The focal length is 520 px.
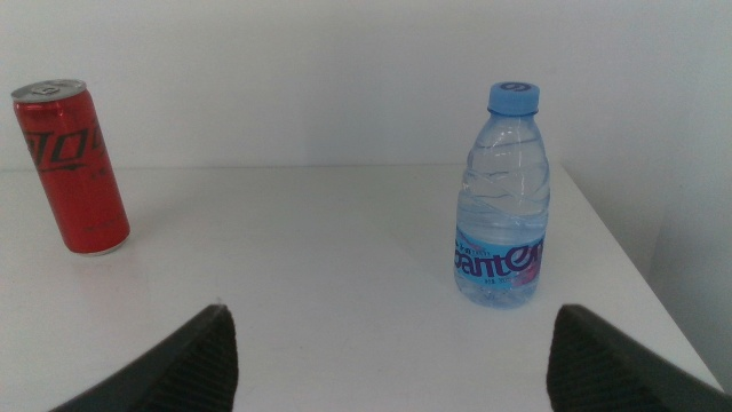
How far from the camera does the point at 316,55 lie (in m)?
0.58

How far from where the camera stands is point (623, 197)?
65.8 centimetres

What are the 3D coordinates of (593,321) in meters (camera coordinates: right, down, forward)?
(0.047, 0.022, 0.104)

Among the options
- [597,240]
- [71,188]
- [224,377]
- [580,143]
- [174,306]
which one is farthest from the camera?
[580,143]

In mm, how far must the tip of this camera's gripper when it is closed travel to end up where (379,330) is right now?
268

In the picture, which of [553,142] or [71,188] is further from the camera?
[553,142]

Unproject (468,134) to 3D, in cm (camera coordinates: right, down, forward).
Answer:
(13.2, -9.0, 62.3)

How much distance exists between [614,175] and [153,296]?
54.4cm

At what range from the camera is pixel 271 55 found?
0.58 m

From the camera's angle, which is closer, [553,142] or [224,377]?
[224,377]

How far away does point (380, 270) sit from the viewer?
44.7cm

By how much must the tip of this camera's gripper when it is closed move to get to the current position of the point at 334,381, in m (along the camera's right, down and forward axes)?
(-0.023, 0.080, 0.219)

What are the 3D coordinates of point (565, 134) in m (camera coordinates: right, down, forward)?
(0.247, -0.089, 0.621)

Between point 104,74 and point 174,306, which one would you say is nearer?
point 174,306

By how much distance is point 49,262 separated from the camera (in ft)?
1.55

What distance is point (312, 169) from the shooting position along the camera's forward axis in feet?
2.11

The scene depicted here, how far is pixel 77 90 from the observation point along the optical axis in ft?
1.39

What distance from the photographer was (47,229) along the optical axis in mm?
525

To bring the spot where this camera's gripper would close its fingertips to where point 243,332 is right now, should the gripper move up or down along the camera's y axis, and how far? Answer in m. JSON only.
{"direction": "down", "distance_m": 0.059}

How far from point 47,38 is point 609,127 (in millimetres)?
650

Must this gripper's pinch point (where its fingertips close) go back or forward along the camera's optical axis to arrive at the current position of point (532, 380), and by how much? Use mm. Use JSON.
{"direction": "forward", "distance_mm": 216}

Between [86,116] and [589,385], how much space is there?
0.44 meters

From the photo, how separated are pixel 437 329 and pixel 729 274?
347 mm

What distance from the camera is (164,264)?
1.523 feet

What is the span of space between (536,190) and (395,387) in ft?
0.55

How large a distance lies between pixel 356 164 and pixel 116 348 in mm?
359

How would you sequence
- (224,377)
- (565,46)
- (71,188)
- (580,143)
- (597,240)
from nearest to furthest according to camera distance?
(224,377), (71,188), (597,240), (565,46), (580,143)
